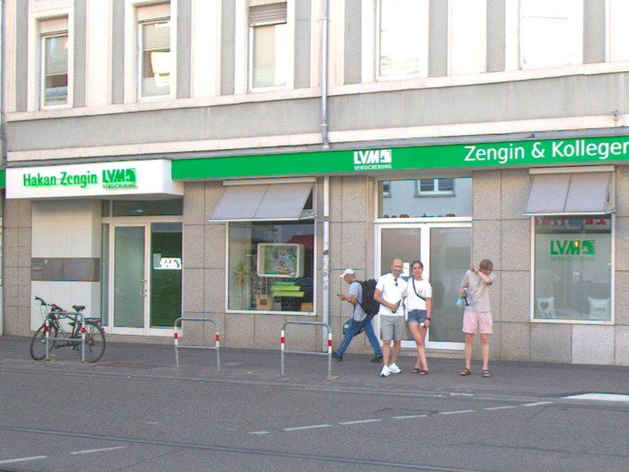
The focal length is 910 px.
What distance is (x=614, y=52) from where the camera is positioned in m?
15.1

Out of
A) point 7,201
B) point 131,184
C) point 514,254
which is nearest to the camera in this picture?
point 514,254

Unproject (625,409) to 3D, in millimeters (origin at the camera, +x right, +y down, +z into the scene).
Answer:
(3879, 2076, 11003)

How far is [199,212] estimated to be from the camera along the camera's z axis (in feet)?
63.4

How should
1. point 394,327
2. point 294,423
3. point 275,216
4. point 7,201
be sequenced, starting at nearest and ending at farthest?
1. point 294,423
2. point 394,327
3. point 275,216
4. point 7,201

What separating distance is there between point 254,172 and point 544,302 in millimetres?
6226

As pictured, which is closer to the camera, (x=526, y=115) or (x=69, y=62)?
(x=526, y=115)

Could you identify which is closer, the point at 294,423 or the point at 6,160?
the point at 294,423

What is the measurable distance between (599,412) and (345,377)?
15.9 feet

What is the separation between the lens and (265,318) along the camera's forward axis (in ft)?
60.3

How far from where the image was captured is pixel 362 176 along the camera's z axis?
55.8ft

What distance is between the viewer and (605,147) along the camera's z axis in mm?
14675

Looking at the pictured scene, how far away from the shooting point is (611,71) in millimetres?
15105

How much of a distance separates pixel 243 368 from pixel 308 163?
155 inches

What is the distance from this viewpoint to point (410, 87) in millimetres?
17003

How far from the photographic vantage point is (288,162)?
58.4 feet

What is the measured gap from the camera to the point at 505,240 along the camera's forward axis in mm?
15937

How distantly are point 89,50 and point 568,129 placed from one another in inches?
440

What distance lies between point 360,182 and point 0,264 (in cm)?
945

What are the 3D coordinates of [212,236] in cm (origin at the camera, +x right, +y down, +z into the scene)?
(-211, 0, 1915)

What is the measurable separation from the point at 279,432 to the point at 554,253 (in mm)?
7856

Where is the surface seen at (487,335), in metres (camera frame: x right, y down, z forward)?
(2.69, 1.47, 13.97)

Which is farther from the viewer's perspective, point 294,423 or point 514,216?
point 514,216
